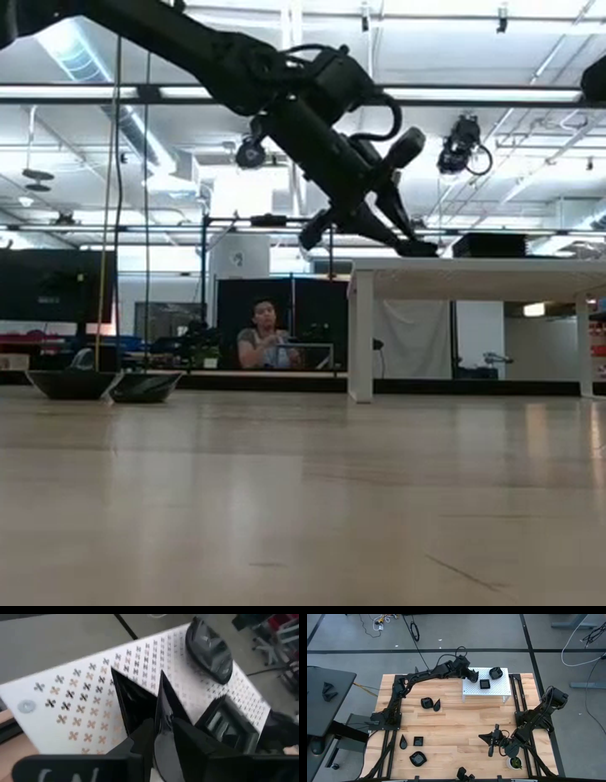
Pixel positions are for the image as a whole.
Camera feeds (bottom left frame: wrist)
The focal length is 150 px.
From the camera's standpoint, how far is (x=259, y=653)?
128.85 inches

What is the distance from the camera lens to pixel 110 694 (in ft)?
0.452

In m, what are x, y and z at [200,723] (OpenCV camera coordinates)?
(0.051, 0.024, 0.154)

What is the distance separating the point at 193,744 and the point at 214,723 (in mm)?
99

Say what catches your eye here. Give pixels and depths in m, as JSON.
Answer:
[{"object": "glossy black mini plate", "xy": [164, 714], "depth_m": 0.111}]

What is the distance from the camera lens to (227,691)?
0.232 meters

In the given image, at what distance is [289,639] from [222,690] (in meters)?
4.080

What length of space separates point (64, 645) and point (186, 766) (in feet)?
4.475

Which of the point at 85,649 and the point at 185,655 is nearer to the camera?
the point at 185,655

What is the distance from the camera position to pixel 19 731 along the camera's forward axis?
202mm

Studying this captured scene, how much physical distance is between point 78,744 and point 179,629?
20.8 centimetres

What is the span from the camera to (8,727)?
7.50 inches

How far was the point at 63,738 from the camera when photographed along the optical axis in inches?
4.23

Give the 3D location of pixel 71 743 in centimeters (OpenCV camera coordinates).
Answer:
(-5.7, 3.1, 10.9)

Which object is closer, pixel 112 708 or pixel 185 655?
pixel 112 708

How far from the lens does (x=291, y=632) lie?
3009 millimetres

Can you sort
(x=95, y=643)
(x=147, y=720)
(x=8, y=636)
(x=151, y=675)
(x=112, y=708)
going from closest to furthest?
(x=147, y=720), (x=112, y=708), (x=151, y=675), (x=8, y=636), (x=95, y=643)

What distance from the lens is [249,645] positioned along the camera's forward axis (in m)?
3.192
